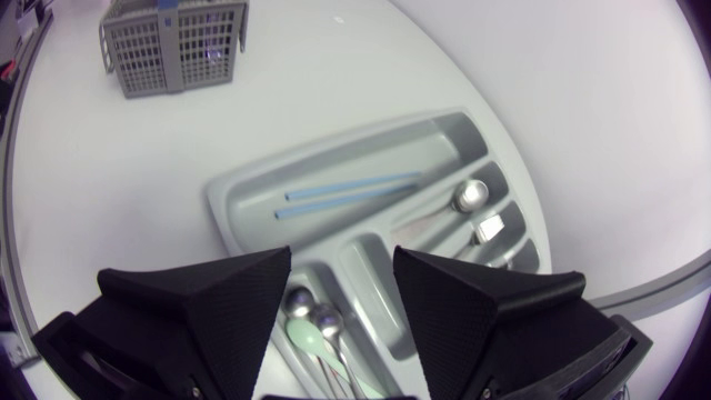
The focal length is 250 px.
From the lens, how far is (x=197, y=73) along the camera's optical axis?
223 millimetres

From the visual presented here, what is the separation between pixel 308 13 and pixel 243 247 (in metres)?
0.42

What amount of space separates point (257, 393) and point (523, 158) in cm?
68.7

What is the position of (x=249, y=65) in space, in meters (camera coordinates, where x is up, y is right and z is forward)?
(0.161, -0.126, 0.288)

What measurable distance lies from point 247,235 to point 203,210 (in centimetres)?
4.7

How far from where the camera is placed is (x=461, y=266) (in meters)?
0.07

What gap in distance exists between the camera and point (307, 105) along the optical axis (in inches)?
11.64

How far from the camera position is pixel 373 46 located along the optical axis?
16.31 inches

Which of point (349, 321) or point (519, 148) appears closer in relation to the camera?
point (349, 321)

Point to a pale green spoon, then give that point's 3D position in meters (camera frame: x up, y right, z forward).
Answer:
(322, 345), at (-0.136, -0.020, 0.188)

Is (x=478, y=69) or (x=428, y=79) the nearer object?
(x=428, y=79)

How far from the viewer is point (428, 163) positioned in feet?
1.11

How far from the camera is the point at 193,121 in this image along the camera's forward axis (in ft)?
0.75

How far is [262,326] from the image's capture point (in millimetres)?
85

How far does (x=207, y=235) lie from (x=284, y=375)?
0.14 metres

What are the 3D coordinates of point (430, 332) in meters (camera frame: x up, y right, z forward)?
(-0.052, 0.030, 0.076)

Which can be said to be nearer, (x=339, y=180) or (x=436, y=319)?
(x=436, y=319)

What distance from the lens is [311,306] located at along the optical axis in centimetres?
19.9

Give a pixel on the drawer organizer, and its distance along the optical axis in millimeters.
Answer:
(222, 211), 181 millimeters
